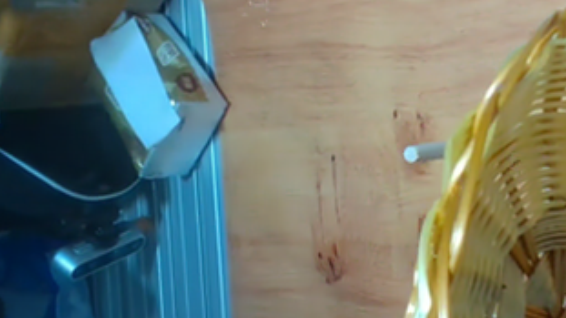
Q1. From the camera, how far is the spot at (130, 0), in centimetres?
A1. 69.7cm

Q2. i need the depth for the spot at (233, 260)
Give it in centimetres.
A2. 68.7cm

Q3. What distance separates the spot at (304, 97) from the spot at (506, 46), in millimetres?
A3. 170mm

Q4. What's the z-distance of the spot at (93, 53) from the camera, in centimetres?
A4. 69.2cm

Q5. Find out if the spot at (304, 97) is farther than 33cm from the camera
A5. yes

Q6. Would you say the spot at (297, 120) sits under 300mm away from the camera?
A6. no

